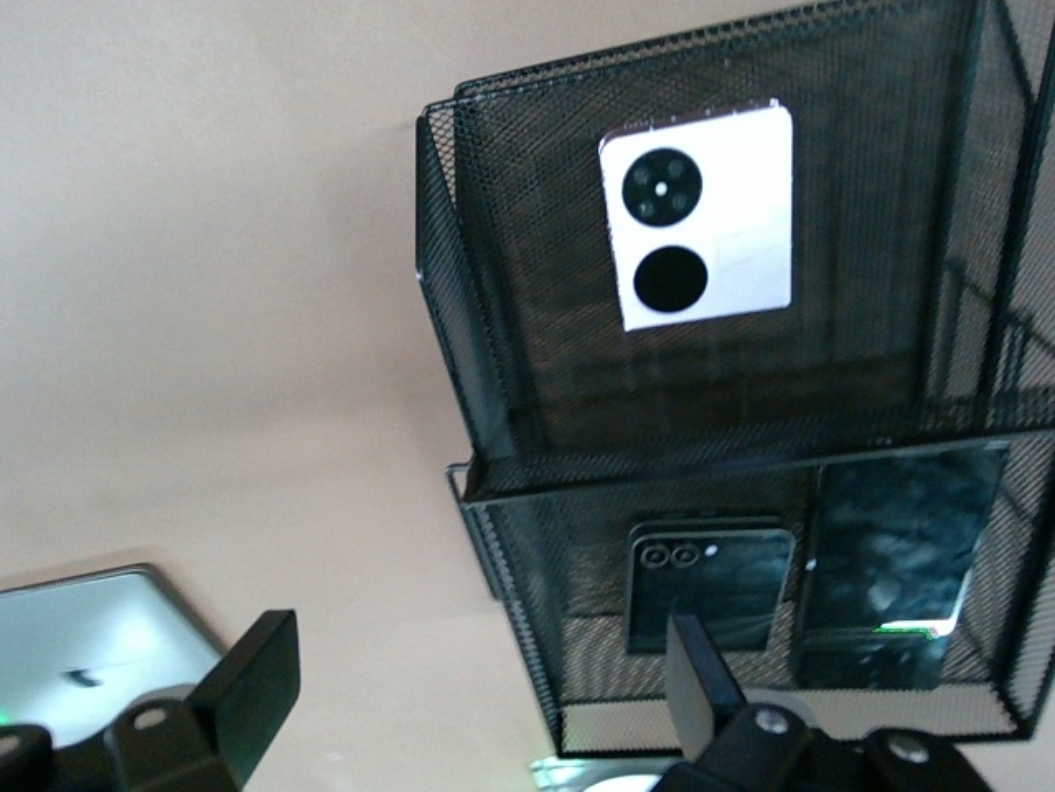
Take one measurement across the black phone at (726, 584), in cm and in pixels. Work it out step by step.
Real size: about 7.1 cm
Edge pixels: (628, 586), (783, 583)
Size in pixels = sqrt((783 - 628)^2 + (586 - 583)^2) = 155 px
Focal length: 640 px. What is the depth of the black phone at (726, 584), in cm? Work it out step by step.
Depth = focal length * real size / size in pixels = 640 * 7.1 / 155 = 29.3 cm
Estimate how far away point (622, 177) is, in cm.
24.9
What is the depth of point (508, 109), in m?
0.32
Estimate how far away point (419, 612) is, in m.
0.54
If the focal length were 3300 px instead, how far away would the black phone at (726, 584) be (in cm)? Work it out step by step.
Depth = focal length * real size / size in pixels = 3300 * 7.1 / 155 = 151.2 cm
